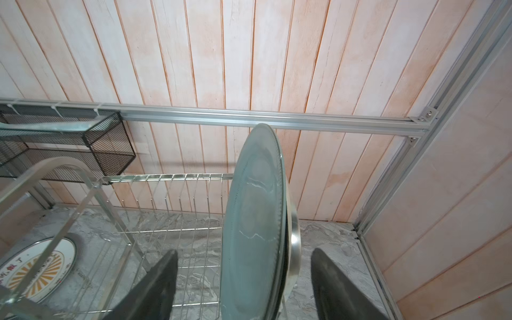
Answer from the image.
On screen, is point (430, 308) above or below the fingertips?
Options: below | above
below
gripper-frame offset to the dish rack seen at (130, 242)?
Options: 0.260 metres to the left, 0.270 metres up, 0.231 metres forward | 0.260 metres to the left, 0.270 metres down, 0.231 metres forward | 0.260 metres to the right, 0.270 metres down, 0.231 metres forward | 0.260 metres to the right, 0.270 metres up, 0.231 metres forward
0.260 metres to the left, 0.270 metres down, 0.231 metres forward
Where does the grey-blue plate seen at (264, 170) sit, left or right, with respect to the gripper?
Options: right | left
right
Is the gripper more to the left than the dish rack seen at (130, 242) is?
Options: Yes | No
No
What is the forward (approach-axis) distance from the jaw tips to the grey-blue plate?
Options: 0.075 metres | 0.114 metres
0.114 metres
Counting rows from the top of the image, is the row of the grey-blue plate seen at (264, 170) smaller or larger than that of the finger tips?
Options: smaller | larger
smaller
